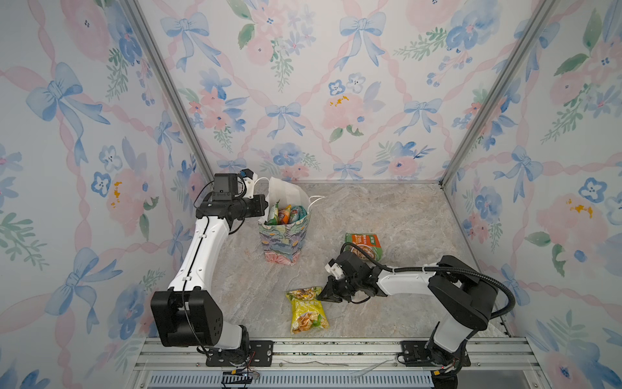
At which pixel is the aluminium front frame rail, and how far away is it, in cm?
(498, 354), 77.1 cm
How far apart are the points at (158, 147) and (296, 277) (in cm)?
68.1
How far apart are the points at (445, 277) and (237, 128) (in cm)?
93.7
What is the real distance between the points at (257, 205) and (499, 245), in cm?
89.2
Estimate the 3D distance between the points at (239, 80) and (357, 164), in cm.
62.9
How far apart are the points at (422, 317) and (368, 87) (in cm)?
85.2
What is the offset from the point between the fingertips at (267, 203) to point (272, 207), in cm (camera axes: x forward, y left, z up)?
5.6, -0.8, -1.3
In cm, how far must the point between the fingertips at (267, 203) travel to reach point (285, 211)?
9.6
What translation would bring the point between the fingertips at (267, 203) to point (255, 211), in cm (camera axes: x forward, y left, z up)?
-10.1, 1.5, -2.4
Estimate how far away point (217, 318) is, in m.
0.459
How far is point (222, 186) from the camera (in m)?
0.620
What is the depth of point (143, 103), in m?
0.777
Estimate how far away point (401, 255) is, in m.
0.977
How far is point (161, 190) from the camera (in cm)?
86.2
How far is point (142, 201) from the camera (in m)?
0.758
